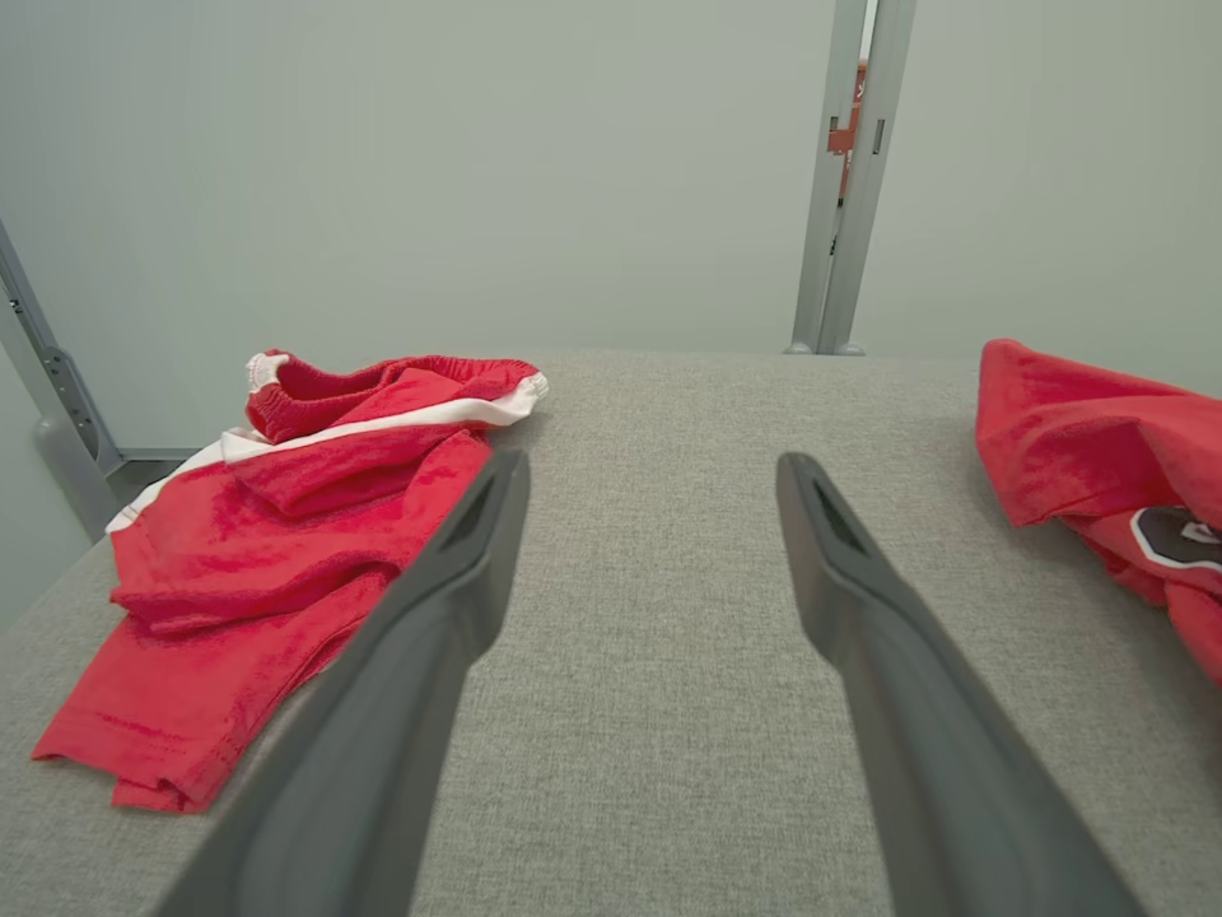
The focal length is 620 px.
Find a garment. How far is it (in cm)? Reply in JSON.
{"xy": [269, 539], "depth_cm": 24.7}
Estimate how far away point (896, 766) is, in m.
0.06
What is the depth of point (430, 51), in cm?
62.1
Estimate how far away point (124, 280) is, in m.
0.75
